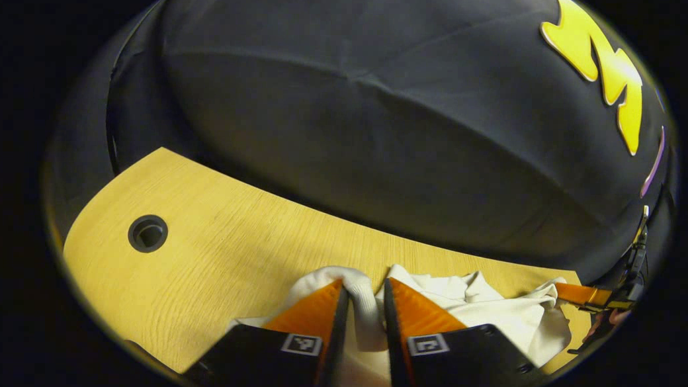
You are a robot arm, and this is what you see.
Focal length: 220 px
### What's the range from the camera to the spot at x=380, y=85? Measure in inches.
About 7.4 in.

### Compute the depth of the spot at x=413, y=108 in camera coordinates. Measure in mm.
About 195 mm.

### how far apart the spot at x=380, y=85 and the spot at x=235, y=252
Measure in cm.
About 23.2 cm.

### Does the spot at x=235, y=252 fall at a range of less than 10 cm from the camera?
Nope.

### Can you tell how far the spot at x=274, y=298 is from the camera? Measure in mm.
About 153 mm.

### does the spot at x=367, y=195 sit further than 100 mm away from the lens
Yep.

